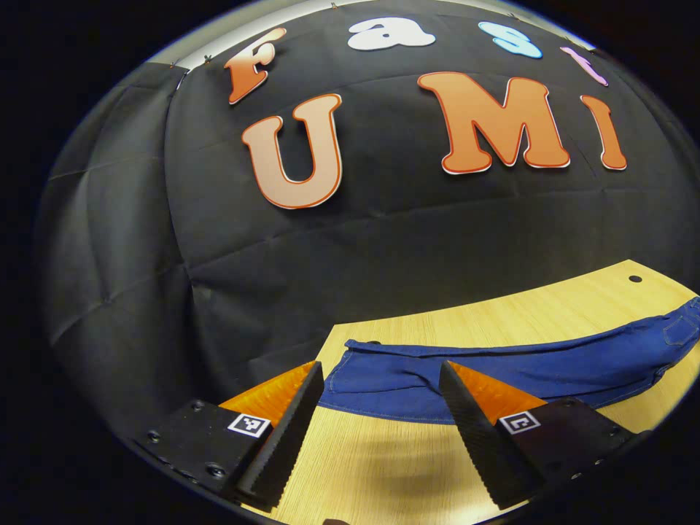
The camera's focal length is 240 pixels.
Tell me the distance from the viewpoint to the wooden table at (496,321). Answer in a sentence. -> The wooden table at (496,321) sits about 48.0 centimeters away.
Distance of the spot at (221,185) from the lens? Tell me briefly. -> About 58.5 centimeters.
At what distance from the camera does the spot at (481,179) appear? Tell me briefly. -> Somewhere near 44.3 centimeters.
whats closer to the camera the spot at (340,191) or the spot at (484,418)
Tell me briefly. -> The spot at (484,418), by the look of it.
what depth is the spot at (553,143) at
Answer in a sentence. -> I'd estimate 32.7 centimeters.
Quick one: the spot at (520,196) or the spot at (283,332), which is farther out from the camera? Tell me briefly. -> Farther: the spot at (283,332)
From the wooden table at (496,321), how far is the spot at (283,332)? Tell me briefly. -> Approximately 63.7 centimeters.
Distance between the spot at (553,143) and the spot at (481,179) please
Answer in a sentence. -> They're about 24.8 centimeters apart.
